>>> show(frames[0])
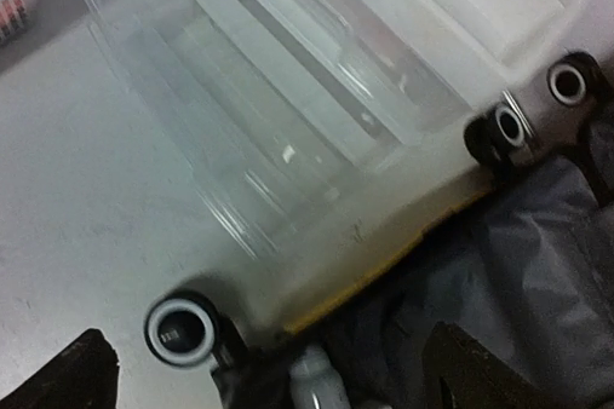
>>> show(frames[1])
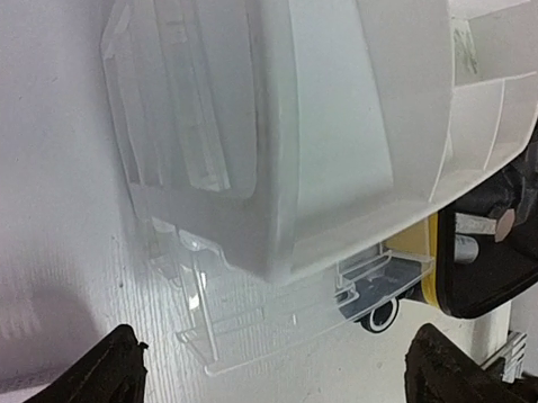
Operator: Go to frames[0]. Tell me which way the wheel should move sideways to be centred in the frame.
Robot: right
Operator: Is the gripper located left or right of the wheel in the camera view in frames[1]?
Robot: left
